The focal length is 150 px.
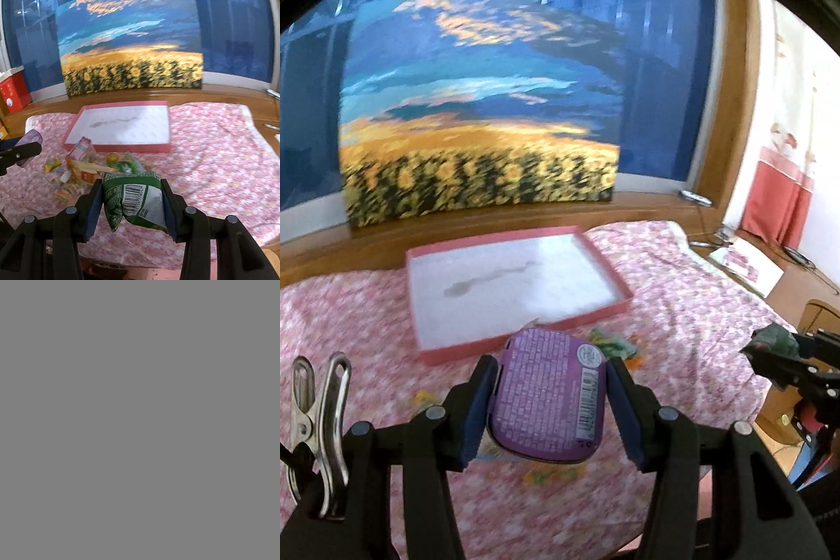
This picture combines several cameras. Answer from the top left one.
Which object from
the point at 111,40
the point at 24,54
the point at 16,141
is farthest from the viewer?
the point at 24,54

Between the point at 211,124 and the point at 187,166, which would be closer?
the point at 187,166

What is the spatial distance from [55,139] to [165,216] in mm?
432

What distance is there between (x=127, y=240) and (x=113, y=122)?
12.85 inches

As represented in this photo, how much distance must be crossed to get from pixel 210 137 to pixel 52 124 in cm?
52.0

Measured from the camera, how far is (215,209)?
0.20 meters

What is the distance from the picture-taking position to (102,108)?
1.507ft

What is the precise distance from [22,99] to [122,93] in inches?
21.15

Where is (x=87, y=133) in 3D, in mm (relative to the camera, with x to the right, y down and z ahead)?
(-152, -20, 404)

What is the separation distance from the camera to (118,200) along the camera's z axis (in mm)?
89

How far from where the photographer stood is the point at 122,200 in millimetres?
89

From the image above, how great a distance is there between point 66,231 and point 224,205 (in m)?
0.25

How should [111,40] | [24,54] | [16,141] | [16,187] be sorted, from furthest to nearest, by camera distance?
[24,54] → [111,40] → [16,187] → [16,141]

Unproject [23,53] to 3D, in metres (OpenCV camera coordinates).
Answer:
(-0.639, -0.500, 0.503)

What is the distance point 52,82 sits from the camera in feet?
1.87

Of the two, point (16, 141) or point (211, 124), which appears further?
point (211, 124)

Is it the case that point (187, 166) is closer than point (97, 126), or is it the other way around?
point (187, 166)

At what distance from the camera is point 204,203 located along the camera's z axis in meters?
0.21

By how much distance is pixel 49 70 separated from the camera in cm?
54.7

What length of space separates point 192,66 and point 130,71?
0.20m

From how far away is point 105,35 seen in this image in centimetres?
37.3

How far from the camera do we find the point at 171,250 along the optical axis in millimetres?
157

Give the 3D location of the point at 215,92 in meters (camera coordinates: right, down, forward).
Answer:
(0.252, -0.157, 0.419)
